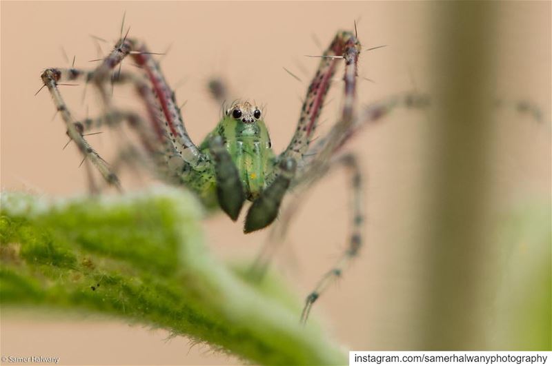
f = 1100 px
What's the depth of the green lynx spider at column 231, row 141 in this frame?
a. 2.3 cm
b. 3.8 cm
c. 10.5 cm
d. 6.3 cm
d

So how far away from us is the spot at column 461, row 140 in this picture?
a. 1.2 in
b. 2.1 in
b

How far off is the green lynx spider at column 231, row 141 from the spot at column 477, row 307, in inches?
0.8 in

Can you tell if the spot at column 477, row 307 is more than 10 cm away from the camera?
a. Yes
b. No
b

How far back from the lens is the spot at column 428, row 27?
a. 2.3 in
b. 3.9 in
a

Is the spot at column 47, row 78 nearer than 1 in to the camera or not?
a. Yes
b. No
b

